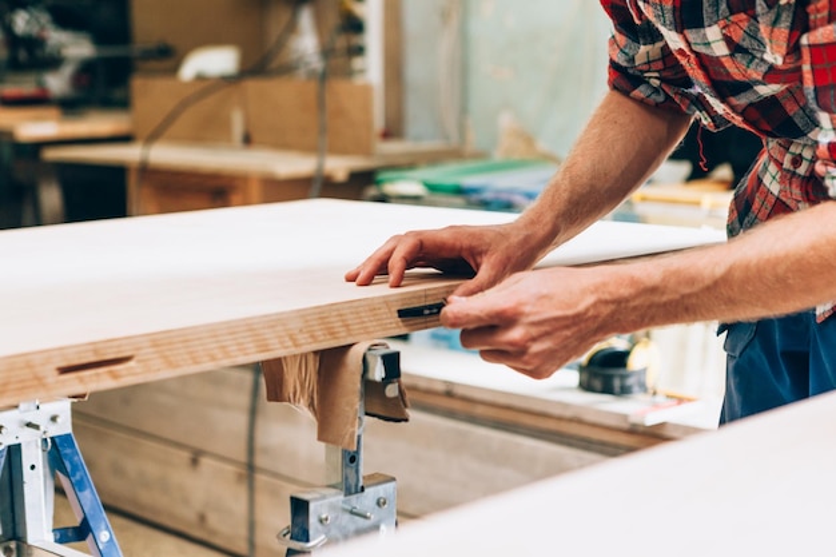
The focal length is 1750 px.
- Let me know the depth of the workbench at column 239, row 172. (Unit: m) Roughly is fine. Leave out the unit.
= 4.6
